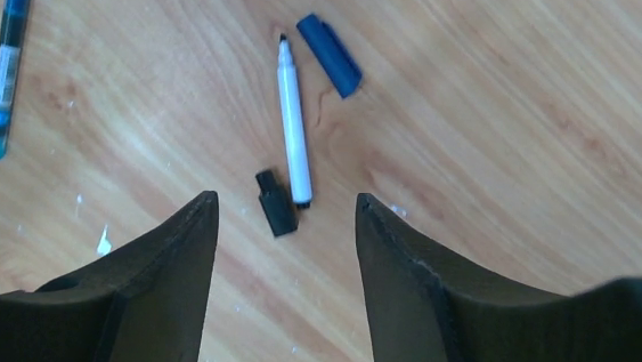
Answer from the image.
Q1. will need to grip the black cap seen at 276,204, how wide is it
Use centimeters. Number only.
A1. 1.4

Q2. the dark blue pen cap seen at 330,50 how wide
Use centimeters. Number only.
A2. 1.4

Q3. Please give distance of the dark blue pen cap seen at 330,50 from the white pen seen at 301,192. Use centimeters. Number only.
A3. 7.0

